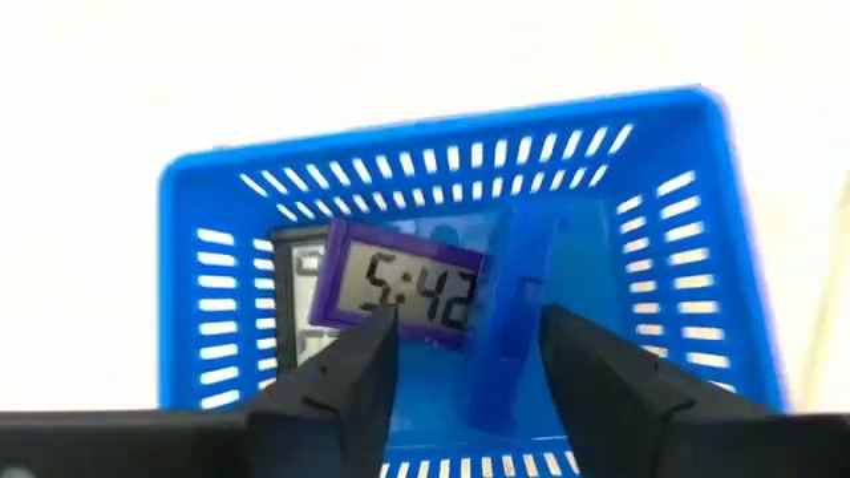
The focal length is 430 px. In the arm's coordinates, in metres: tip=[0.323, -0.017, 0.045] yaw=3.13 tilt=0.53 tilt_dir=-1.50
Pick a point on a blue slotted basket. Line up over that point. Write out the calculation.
Blue slotted basket: at (201, 267)
Going straight down, the gripper lands at: (465, 319)
Offset right in the picture: about -0.076 m
Offset up in the picture: about 0.015 m
Picture right, in the arm's axes = (cos(yaw), sin(yaw)) = (cos(3.13), sin(3.13)) = (-1.000, 0.012)
Picture up, in the arm's axes = (-sin(yaw), cos(yaw)) = (-0.012, -1.000)
Move = offset right * picture right + offset up * picture up = -0.076 * (-1.000, 0.012) + 0.015 * (-0.012, -1.000) = (0.076, -0.016) m
Goal = tip + move = (0.323, -0.017) + (0.076, -0.016) = (0.399, -0.033) m
Distance to move = sqrt(0.076^2 + (-0.016)^2) = 0.078 m
Already lined up (within 0.02 m)? 0.078 >= 0.02, so no
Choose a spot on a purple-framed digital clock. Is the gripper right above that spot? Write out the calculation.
Purple-framed digital clock: at (400, 288)
Going straight down, the gripper lands at: (465, 319)
Offset right in the picture: about -0.020 m
Offset up in the picture: about 0.011 m
Picture right, in the arm's axes = (cos(yaw), sin(yaw)) = (cos(3.13), sin(3.13)) = (-1.000, 0.012)
Picture up, in the arm's axes = (-sin(yaw), cos(yaw)) = (-0.012, -1.000)
Move = offset right * picture right + offset up * picture up = -0.020 * (-1.000, 0.012) + 0.011 * (-0.012, -1.000) = (0.020, -0.011) m
Goal = tip + move = (0.323, -0.017) + (0.020, -0.011) = (0.343, -0.028) m
Distance to move = sqrt(0.020^2 + (-0.011)^2) = 0.023 m
Lined up (within 0.02 m)? 0.023 >= 0.02, so no
